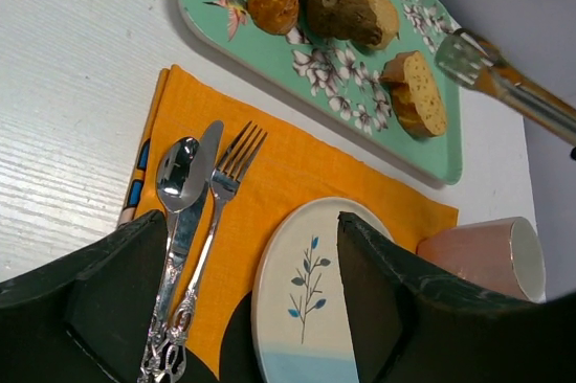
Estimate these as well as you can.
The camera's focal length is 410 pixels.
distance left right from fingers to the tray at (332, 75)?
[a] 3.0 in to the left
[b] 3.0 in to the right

[b] 3.0 in to the right

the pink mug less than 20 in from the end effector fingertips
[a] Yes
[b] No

[a] Yes

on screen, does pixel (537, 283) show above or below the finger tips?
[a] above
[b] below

[b] below

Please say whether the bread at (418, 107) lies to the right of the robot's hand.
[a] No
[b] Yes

[b] Yes

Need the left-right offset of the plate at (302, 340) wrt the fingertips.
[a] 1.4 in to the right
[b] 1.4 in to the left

[a] 1.4 in to the right

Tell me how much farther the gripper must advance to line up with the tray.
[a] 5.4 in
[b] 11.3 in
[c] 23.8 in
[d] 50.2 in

[b] 11.3 in

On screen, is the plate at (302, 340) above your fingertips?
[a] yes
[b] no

[b] no

